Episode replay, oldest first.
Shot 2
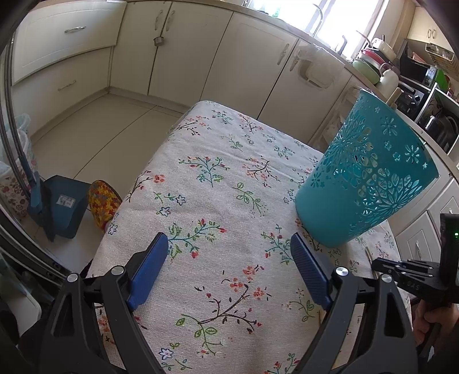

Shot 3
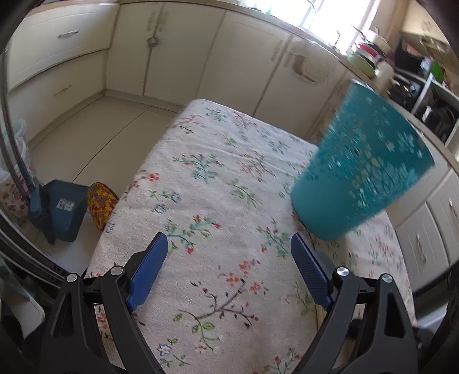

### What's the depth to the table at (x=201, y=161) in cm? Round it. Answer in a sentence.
It's about 20cm away.

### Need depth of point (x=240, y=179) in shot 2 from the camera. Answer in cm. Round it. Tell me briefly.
Looks like 20cm.

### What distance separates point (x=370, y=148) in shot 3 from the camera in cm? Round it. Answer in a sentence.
The camera is 11cm from point (x=370, y=148) in shot 3.

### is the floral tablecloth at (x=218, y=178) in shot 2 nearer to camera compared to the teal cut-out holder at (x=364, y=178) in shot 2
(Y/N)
N

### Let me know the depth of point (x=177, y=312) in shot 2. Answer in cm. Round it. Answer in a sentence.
It's 9cm away.

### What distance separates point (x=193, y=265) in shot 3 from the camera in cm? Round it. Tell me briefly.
About 12cm.

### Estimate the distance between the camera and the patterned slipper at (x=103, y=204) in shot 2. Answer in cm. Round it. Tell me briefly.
40cm or so.

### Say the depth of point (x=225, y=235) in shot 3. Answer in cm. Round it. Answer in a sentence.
It's 15cm away.

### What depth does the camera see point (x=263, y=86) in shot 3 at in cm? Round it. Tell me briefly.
86cm.

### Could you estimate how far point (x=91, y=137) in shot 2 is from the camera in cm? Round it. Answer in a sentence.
The depth is 68cm.

